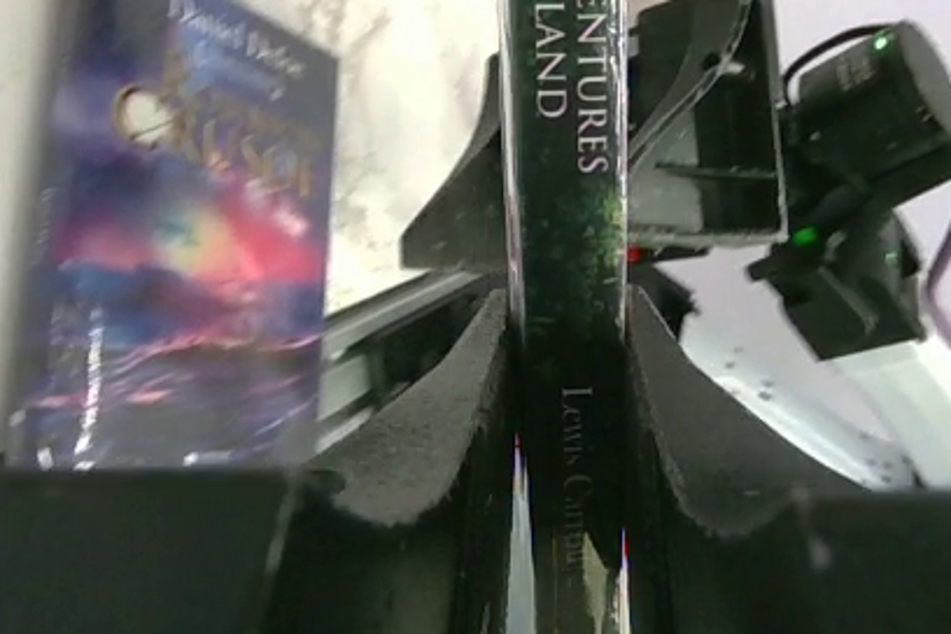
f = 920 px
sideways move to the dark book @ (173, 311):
15.8 centimeters to the left
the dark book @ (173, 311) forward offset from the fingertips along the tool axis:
11.5 centimeters
